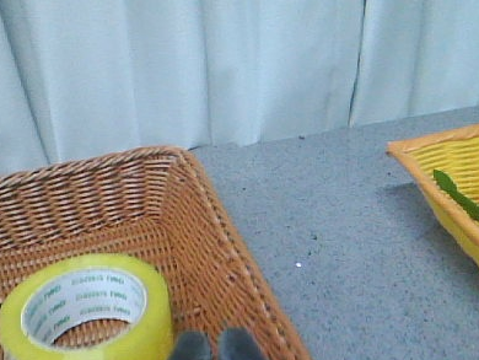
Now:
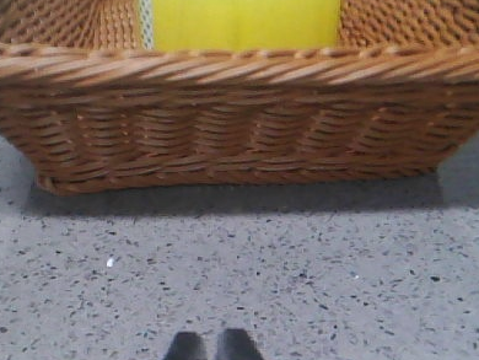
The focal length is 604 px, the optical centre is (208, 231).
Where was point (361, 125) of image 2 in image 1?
out of view
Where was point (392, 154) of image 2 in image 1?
out of view
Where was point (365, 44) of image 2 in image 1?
[199, 305]
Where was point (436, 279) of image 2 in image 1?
out of view
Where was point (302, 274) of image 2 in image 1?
out of view
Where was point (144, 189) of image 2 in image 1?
out of view
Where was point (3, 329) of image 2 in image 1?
out of view
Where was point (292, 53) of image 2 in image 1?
out of view
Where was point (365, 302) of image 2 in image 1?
out of view
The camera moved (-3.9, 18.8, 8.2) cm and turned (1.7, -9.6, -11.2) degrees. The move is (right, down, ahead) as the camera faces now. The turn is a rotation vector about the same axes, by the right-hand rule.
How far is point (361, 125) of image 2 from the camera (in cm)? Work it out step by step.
Match in image 1: out of view, so can't triangulate
Estimated depth ≈ 22.7 cm
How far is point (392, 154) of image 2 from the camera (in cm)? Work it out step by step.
Match in image 1: out of view, so can't triangulate
Estimated depth ≈ 24.5 cm
